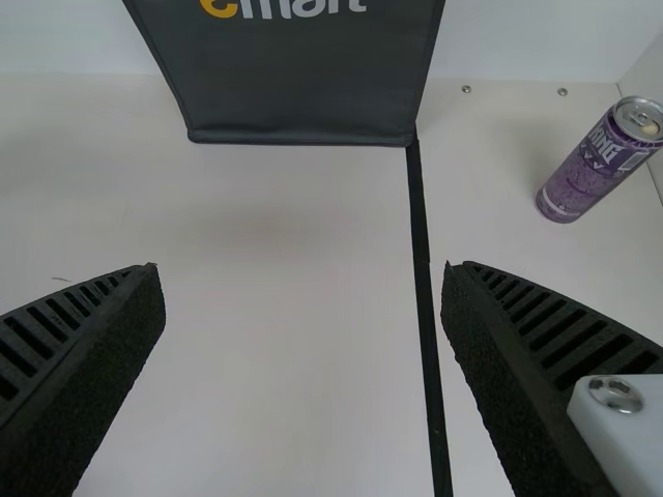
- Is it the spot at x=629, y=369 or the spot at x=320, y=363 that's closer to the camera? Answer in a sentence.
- Of the spot at x=629, y=369 and the spot at x=320, y=363, nearest the camera position is the spot at x=629, y=369.
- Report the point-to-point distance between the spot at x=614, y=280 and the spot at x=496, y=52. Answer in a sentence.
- The straight-line distance between the spot at x=614, y=280 and the spot at x=496, y=52 is 33.5 centimeters.
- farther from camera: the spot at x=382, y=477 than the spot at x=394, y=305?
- no
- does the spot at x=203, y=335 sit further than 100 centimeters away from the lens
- no
